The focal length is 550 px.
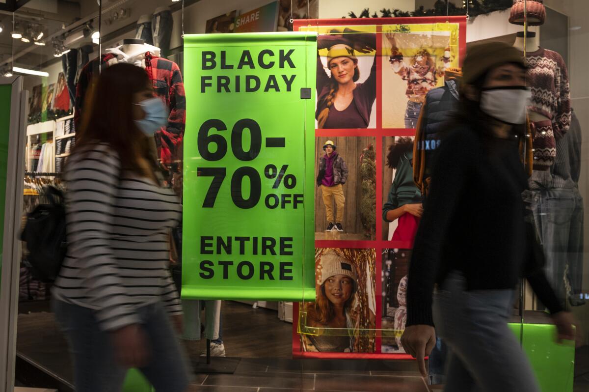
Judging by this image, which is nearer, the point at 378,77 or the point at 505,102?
the point at 505,102

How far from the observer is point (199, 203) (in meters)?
2.83

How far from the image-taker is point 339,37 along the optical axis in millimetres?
3029

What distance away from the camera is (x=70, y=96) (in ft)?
10.6

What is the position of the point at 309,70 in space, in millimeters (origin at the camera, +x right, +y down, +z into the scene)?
(78, -633, 2775)

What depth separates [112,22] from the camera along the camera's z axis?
299 centimetres

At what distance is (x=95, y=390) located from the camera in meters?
1.26

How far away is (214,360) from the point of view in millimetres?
3055

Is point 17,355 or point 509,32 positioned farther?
point 17,355

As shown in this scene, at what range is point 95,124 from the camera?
133 cm

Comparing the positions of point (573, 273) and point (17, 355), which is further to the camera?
point (17, 355)

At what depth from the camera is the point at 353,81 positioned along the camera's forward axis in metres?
3.04

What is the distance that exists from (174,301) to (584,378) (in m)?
1.93

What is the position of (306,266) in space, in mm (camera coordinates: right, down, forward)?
(58, 355, 2750)

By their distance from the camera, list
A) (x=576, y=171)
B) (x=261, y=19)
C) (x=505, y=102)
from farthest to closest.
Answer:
1. (x=261, y=19)
2. (x=576, y=171)
3. (x=505, y=102)

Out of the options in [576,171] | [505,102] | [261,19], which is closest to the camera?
[505,102]

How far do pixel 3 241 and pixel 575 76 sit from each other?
260cm

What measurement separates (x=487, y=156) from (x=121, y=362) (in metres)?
0.92

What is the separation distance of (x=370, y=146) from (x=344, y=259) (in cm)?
65

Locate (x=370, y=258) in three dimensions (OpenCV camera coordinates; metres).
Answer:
(0.43, 0.35, 3.06)

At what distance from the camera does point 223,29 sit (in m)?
2.90

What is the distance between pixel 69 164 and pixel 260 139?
5.05ft

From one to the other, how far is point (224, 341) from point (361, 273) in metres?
0.84
